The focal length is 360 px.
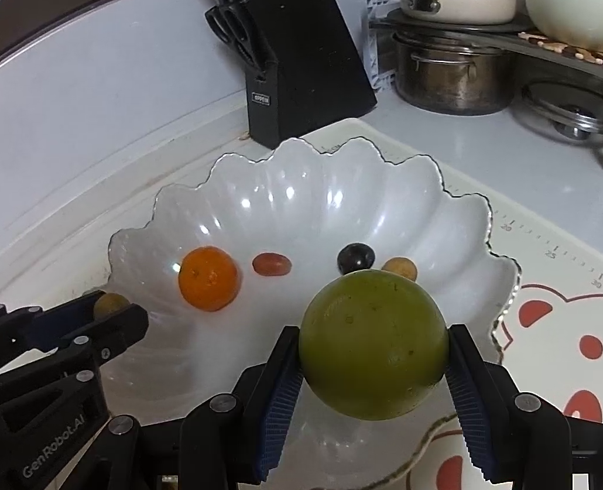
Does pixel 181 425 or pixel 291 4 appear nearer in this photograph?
pixel 181 425

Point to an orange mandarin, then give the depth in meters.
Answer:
[209,278], 0.256 meters

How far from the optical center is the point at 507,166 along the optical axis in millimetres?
355

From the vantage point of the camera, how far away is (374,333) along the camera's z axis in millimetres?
92

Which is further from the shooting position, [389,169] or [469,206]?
[389,169]

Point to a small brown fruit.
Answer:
(402, 268)

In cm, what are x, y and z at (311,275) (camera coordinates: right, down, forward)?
(0.7, 2.4, 28.2)

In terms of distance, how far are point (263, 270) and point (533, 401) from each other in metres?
0.235

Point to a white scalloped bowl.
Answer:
[310,164]

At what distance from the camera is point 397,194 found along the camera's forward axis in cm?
27.8

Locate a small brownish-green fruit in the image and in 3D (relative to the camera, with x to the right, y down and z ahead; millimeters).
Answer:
[111,303], at (-100, 30, 168)

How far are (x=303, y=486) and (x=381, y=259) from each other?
18.4cm

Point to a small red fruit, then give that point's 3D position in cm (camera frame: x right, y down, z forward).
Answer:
(270,264), at (-2.4, 1.5, 28.1)

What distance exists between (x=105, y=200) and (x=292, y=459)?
1.330 ft

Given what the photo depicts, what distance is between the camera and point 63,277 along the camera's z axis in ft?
1.194

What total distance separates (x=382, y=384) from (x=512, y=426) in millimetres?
37

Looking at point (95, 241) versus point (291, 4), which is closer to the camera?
point (291, 4)

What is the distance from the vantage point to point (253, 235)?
0.315 meters

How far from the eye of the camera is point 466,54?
0.388 meters

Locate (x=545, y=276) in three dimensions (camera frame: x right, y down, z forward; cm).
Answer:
(19.3, 2.7, 24.0)

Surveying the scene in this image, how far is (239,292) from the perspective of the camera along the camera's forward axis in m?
0.284

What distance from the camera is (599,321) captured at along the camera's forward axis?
0.647 ft

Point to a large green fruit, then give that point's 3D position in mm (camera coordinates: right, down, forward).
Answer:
(373, 344), at (18, 26, 91)
